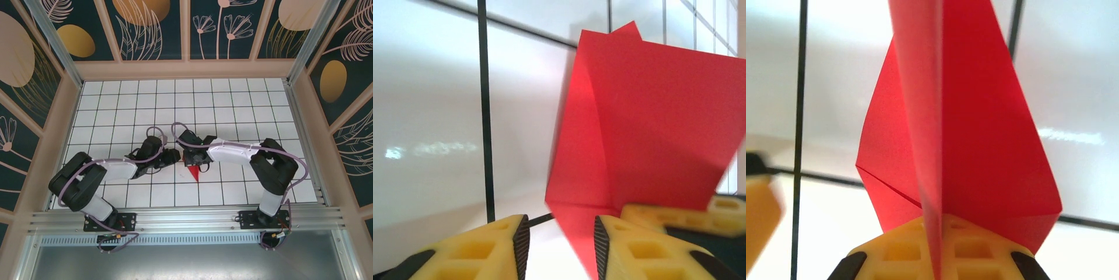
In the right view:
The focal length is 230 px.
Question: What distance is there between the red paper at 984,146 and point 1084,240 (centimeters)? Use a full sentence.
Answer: The segment joining the red paper at 984,146 and point 1084,240 has a length of 6.8 cm.

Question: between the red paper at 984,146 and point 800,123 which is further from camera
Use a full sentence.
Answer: As for the red paper at 984,146 and point 800,123, the farther away is point 800,123.

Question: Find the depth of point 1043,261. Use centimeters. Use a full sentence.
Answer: The distance between the lens and point 1043,261 is 11.2 cm.

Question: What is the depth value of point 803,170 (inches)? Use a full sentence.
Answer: The camera is separated from point 803,170 by 4.8 in.

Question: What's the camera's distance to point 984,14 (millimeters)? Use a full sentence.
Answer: Seen from the camera, point 984,14 lies at a depth of 93 mm.

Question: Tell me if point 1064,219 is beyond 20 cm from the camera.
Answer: No

